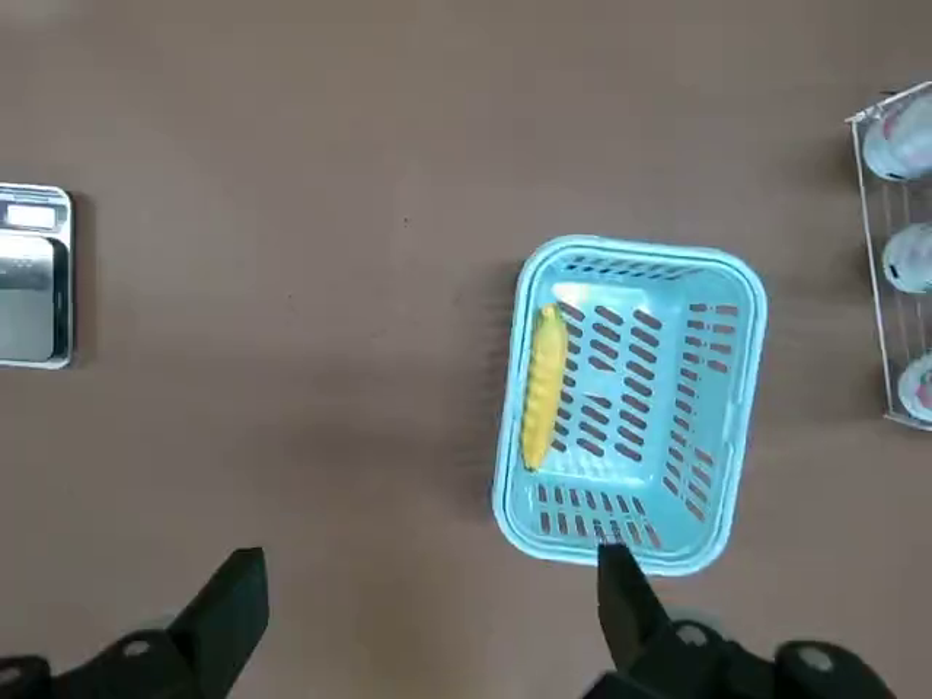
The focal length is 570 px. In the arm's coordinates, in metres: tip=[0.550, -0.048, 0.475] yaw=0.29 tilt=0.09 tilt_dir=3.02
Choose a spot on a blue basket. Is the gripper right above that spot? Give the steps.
Blue basket: at (739, 395)
Where the gripper would land: (498, 367)
Offset right in the image ~ 0.202 m
Offset up in the image ~ -0.007 m
Image right, in the arm's axes = (cos(yaw), sin(yaw)) = (cos(0.29), sin(0.29)) = (0.958, 0.286)
Image up, in the arm's axes = (-sin(yaw), cos(yaw)) = (-0.286, 0.958)
Move = offset right * image right + offset up * image up = 0.202 * (0.958, 0.286) + (-0.007) * (-0.286, 0.958) = (0.196, 0.051) m
Goal = tip + move = (0.550, -0.048) + (0.196, 0.051) = (0.746, 0.003) m
Distance to move = sqrt(0.196**2 + 0.051**2) = 0.203 m
Lined up (within 0.02 m)? 0.203 >= 0.02, so no
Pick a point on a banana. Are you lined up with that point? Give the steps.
Banana: at (545, 389)
Where the gripper would land: (498, 367)
Offset right in the image ~ 0.049 m
Offset up in the image ~ -0.018 m
Image right, in the arm's axes = (cos(yaw), sin(yaw)) = (cos(0.29), sin(0.29)) = (0.958, 0.286)
Image up, in the arm's axes = (-sin(yaw), cos(yaw)) = (-0.286, 0.958)
Move = offset right * image right + offset up * image up = 0.049 * (0.958, 0.286) + (-0.018) * (-0.286, 0.958) = (0.052, -0.003) m
Goal = tip + move = (0.550, -0.048) + (0.052, -0.003) = (0.602, -0.051) m
Distance to move = sqrt(0.052**2 + (-0.003)**2) = 0.052 m
Lined up (within 0.02 m)? 0.052 >= 0.02, so no
